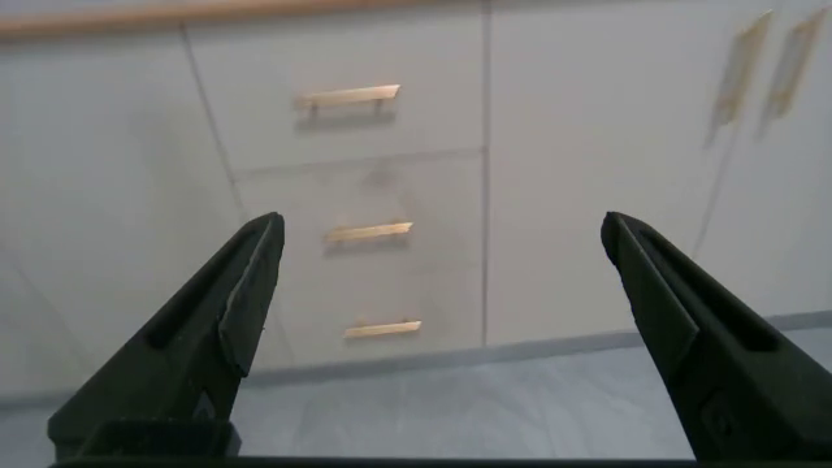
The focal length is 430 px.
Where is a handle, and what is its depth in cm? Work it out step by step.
Position in the image: (380, 92)
Opposite edges: (295, 102), (398, 91)
Apparent size = √((398 - 295)² + (102 - 91)²) = 104 px
Actual size ≈ 15.3 cm
Depth = focal length × actual size / apparent size = 430 × 15.3 / 104 = 63.3 cm
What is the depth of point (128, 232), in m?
0.723
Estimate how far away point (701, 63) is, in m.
0.660
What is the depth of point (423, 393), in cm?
94.7
